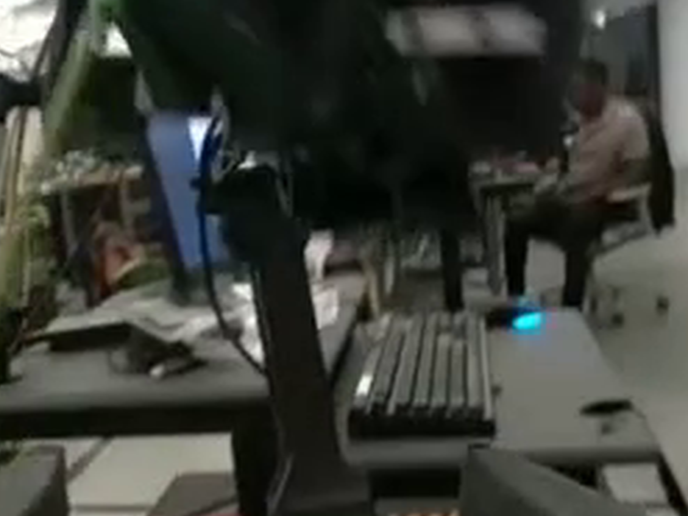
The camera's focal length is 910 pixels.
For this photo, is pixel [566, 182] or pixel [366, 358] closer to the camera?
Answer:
Pixel [366, 358] is nearer the lens.
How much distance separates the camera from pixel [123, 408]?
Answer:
Somewhere near 96.7 centimeters.
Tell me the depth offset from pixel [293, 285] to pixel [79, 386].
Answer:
36.2 centimeters behind.
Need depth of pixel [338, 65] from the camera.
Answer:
Approximately 27.6 centimeters.
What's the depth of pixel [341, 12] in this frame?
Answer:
Looks like 27.4 centimeters.
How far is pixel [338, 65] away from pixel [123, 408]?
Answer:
approx 76.5 centimeters
